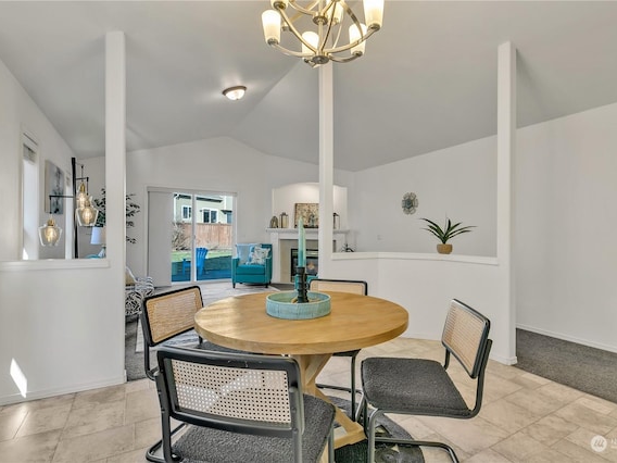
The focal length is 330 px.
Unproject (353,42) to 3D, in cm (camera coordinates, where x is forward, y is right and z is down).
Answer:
(188, 26, -108)

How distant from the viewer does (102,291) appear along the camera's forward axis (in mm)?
2441

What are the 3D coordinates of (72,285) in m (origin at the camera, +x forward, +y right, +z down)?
(2.36, -1.62, 0.37)

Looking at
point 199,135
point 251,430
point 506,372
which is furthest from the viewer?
point 199,135

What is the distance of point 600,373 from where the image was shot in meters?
2.53

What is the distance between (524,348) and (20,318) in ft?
13.4

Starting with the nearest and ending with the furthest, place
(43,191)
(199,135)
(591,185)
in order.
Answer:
(591,185), (43,191), (199,135)

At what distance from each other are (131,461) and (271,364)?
132 cm

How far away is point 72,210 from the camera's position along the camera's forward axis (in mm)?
5061

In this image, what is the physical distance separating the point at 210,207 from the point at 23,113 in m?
4.21

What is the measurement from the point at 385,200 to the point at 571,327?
3.57 metres

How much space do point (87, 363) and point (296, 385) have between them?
2.23 meters

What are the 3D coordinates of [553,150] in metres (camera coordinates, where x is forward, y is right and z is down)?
(3.51, 2.69, -0.89)

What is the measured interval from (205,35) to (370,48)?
1.56m

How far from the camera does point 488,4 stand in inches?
96.4

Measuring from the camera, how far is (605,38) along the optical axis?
2441 mm

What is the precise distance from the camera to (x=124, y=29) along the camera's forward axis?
2486 millimetres

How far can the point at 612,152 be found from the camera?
3045 mm

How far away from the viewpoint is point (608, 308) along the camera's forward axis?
3.05 meters

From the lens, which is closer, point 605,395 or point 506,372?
point 605,395

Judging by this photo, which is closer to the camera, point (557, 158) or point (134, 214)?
point (557, 158)

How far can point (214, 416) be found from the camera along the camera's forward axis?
0.93 meters

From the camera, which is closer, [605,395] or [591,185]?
[605,395]
